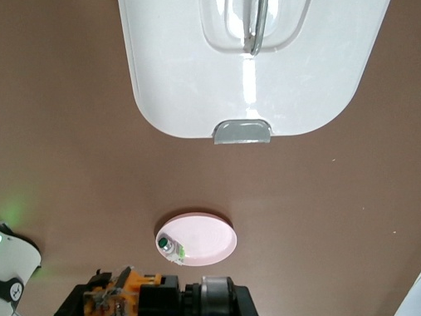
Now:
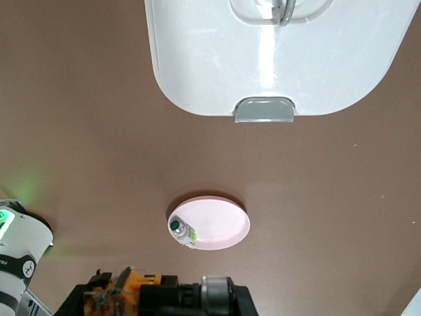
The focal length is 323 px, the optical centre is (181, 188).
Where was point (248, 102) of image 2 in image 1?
[226, 125]
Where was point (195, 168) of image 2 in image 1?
[181, 186]
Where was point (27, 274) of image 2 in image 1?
[15, 297]
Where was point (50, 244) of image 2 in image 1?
[38, 266]
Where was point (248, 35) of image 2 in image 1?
[222, 63]
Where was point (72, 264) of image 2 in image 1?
[61, 284]
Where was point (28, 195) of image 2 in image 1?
[15, 216]
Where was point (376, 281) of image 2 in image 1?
[363, 291]
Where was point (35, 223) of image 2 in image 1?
[22, 244]
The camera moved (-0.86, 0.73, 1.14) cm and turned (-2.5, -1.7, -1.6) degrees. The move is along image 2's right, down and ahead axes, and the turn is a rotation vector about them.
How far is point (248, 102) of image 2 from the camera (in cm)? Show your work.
Same point in image 1: (226, 125)
Lens distortion: small
Without the rotation = (226, 125) rotated by (2.5, 1.7, 1.6) degrees = (238, 111)
Disparity in x = 238 − 248 = -10 px
Pixels from centre = 238 − 181 = 57 px
Depth = (focal length × move right − pixels from centre × move ahead) / disparity = (323 × (-0.86) − 57 × 1.14) / (-10) = (-277.78 − 64.98) / (-10) = -342.76 / (-10) = 34.3 cm
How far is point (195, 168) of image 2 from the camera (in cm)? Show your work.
Same point in image 1: (181, 186)
Lens distortion: small
Without the rotation = (181, 186) rotated by (2.5, 1.7, 1.6) degrees = (191, 172)
Disparity in x = 191 − 195 = -4 px, too small to triangulate
Depth by eye ≈ 62.5 cm
